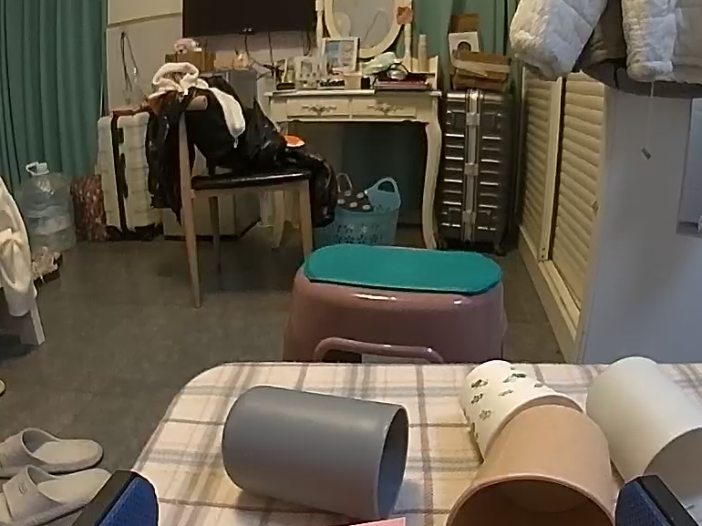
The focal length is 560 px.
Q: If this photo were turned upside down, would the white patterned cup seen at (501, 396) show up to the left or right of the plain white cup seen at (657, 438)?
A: right
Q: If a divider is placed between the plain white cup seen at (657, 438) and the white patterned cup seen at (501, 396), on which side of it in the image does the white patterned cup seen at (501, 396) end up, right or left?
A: left
